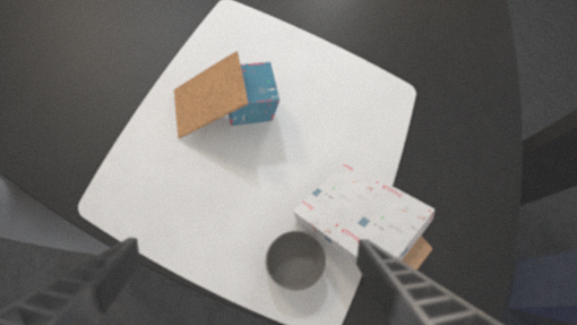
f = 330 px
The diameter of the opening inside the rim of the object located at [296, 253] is 0.069 meters.
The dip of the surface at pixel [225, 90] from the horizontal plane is 41 degrees.
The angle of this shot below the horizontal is 68 degrees.
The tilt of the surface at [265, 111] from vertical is 0 degrees.
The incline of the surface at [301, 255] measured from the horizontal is 0 degrees.
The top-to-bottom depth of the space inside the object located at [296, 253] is 0.029 meters.
